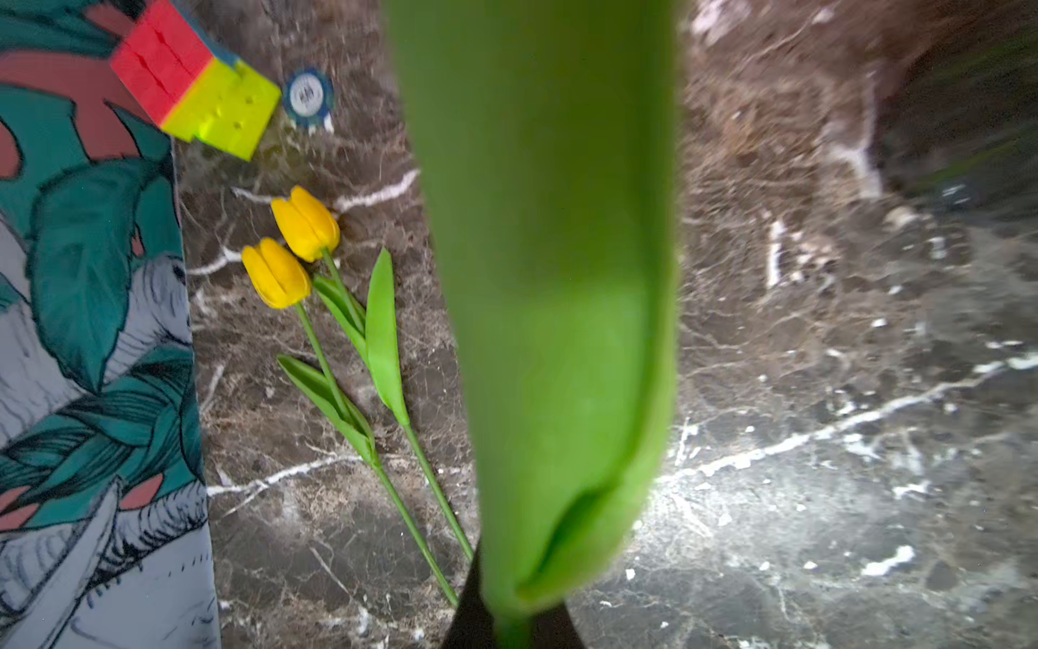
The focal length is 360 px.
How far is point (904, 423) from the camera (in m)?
0.216
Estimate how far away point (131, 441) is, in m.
0.287
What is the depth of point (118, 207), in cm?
29.0
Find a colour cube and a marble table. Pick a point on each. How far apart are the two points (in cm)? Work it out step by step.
Colour cube: at (190, 83), depth ≈ 21.9 cm
Marble table: at (786, 450), depth ≈ 22.6 cm
Difference in the image plane ≈ 42.1 cm
Depth difference = 22.6 − 21.9 = 0.7 cm
Straight-line distance = √(difference in the image plane² + depth difference²) = √(42.1² + 0.7²) = 42.1 cm
